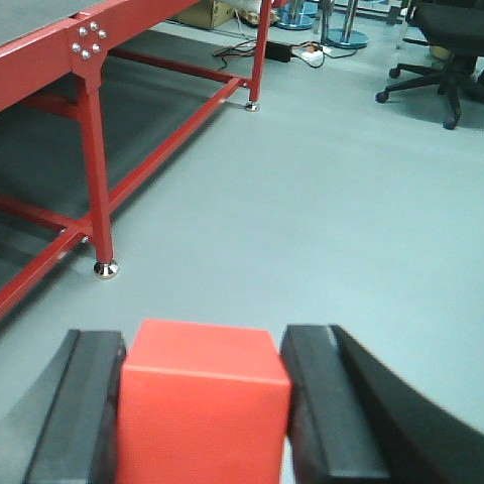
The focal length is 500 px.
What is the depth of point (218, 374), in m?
0.10
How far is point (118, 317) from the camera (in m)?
1.45
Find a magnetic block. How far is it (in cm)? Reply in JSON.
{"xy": [205, 392], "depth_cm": 9.5}
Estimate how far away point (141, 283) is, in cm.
156.2
